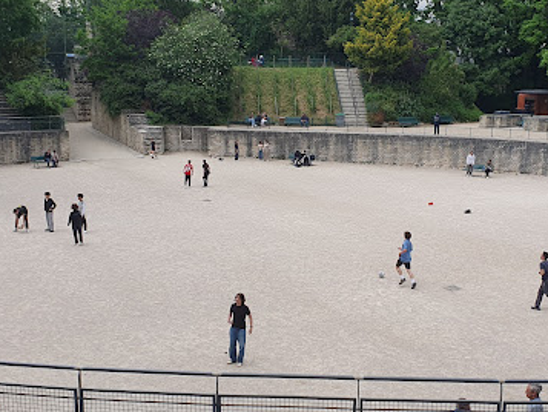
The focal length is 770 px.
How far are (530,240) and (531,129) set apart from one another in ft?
81.2

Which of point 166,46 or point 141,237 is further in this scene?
point 166,46

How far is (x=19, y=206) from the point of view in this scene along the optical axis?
2732 centimetres

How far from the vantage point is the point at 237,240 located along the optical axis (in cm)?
2354

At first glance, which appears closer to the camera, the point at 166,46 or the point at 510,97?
the point at 166,46

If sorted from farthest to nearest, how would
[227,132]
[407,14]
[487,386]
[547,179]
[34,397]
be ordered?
[407,14] → [227,132] → [547,179] → [487,386] → [34,397]

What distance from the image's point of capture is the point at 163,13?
52.4 meters

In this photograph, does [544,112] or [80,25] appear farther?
[80,25]

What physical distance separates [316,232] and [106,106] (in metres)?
31.1

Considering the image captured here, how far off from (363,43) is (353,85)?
11.9 ft

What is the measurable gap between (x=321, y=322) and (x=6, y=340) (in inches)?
240

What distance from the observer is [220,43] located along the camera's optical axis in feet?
162

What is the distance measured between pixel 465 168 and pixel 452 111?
51.5 feet

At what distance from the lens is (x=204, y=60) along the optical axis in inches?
1918

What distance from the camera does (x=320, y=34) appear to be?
60.3 m

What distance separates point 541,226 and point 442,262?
21.2 feet

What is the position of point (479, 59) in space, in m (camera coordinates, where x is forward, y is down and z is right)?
(58.20, -10.85, 15.33)

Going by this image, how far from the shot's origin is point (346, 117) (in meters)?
51.8

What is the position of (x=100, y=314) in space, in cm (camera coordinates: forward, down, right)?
(1626, 228, -364)

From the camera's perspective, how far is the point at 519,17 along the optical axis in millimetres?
58113

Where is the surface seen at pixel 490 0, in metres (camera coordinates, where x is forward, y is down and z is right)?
(60.39, -15.65, 16.64)

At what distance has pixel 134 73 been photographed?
162 feet

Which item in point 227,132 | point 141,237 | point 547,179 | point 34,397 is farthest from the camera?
point 227,132
